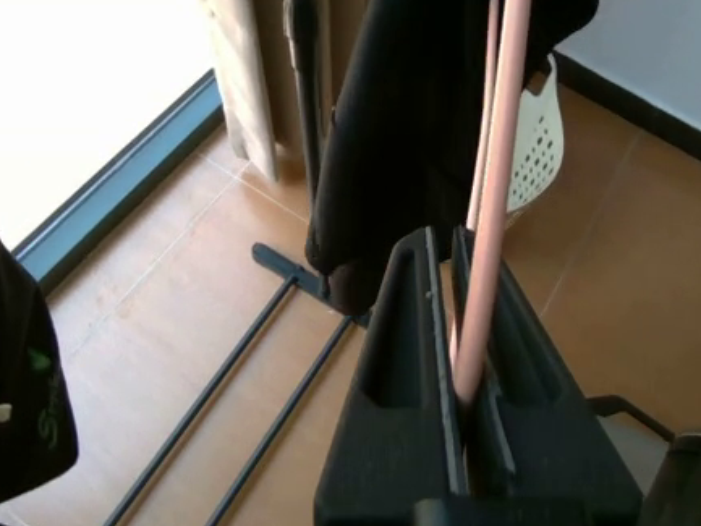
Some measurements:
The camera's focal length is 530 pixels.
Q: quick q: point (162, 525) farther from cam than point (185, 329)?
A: No
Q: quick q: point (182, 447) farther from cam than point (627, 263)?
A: No
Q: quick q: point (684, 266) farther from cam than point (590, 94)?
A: No
